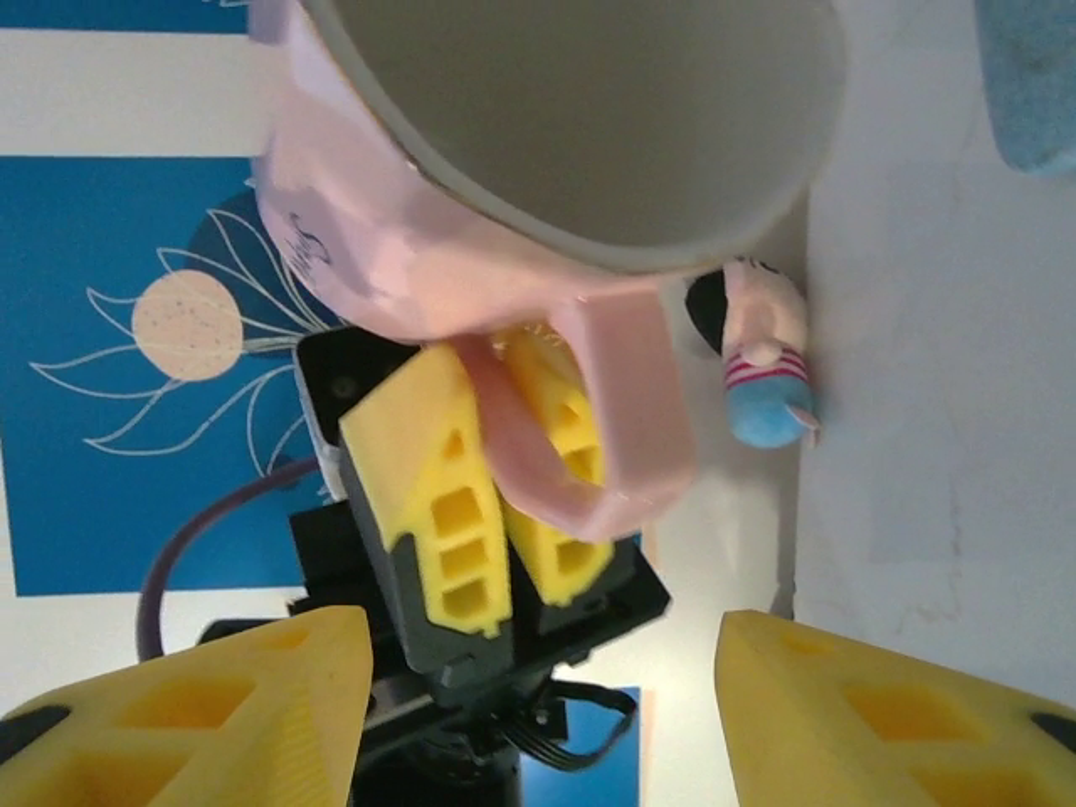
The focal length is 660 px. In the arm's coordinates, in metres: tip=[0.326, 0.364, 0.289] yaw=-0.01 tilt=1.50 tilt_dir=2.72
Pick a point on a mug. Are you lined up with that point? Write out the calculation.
Mug: at (488, 210)
Going straight down, the gripper lands: right of the image
Gap right in the image ≈ 0.015 m (measured parallel to the ground, though from here the point appears left of the landing spot)
Gap up in the image ≈ 0.057 m
Image right, in the arm's axes = (cos(yaw), sin(yaw)) = (cos(-0.01), sin(-0.01)) = (1.000, -0.010)
Image up, in the arm's axes = (-sin(yaw), cos(yaw)) = (0.010, 1.000)
Move = gap right · image right + gap up · image up = 0.015 · (1.000, -0.010) + 0.057 · (0.010, 1.000) = (0.016, 0.057) m
Target = tip + move = (0.326, 0.364) + (0.016, 0.057) = (0.342, 0.421) m
Distance to move = √(0.016² + 0.057²) = 0.059 m
Lined up (within 0.02 m)? 0.059 ≥ 0.02, so no
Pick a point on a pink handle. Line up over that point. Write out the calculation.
Pink handle: at (617, 335)
Going straight down, the gripper lands: right of the image
Gap right in the image ≈ 0.001 m
Gap up in the image ≈ 0.043 m
Image right, in the arm's axes = (cos(yaw), sin(yaw)) = (cos(-0.01), sin(-0.01)) = (1.000, -0.010)
Image up, in the arm's axes = (-sin(yaw), cos(yaw)) = (0.010, 1.000)
Move = gap right · image right + gap up · image up = 0.001 · (1.000, -0.010) + 0.043 · (0.010, 1.000) = (0.001, 0.043) m
Target = tip + move = (0.326, 0.364) + (0.001, 0.043) = (0.327, 0.407) m
Distance to move = √(0.001² + 0.043²) = 0.043 m
Lined up already (within 0.02 m)? 0.043 ≥ 0.02, so no
